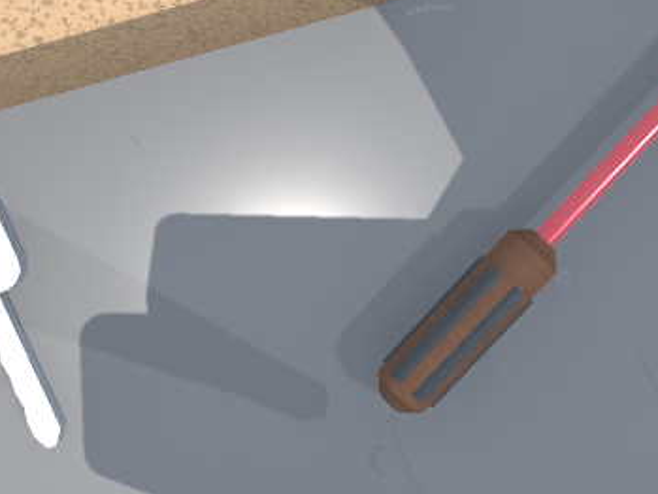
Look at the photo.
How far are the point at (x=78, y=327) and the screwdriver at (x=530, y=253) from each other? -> approximately 92 millimeters
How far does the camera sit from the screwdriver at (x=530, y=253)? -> approximately 159 millimeters
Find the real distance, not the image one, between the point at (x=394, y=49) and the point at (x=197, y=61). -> approximately 38 millimeters
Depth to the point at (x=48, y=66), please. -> approximately 143 millimeters
